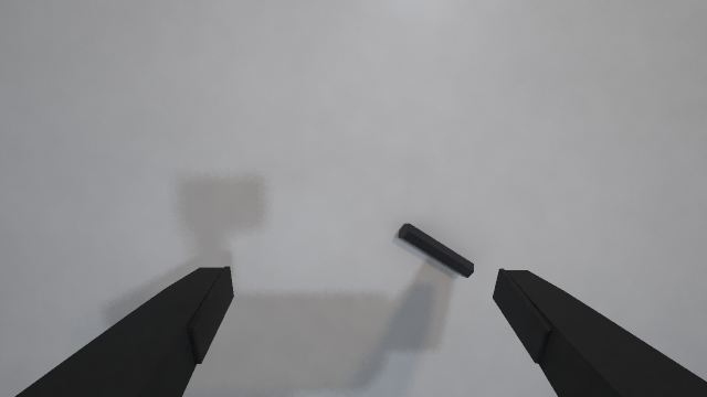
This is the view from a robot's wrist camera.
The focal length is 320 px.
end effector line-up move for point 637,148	13.6 centimetres right / 4.1 centimetres up
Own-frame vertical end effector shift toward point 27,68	up
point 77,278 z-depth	16.8 centimetres
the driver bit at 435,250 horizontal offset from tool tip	3.8 centimetres right
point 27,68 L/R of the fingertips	left
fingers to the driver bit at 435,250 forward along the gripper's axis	3.8 centimetres
